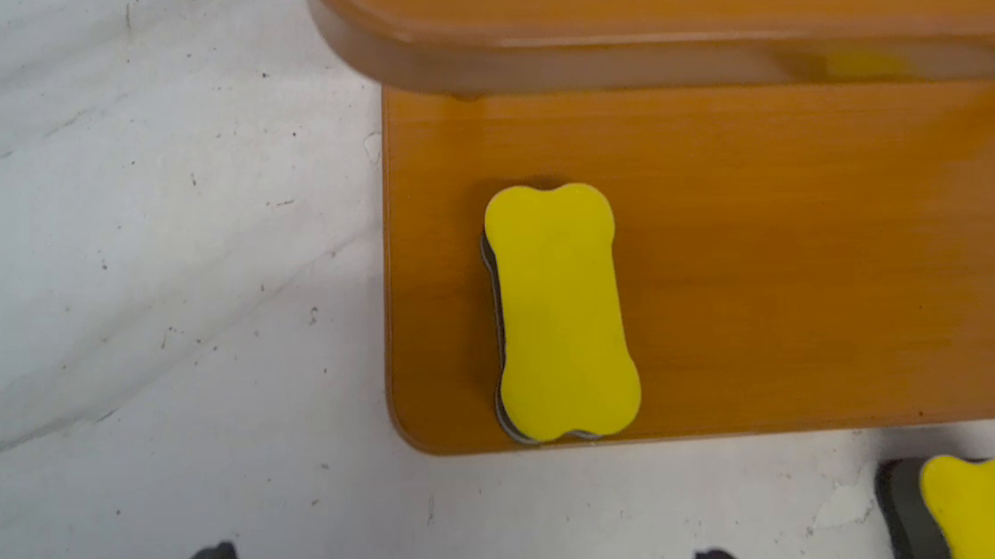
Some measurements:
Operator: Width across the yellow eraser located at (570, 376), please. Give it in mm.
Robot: Somewhere near 36 mm.
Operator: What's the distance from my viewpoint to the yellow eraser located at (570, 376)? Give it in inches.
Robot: 6.7 in, roughly.
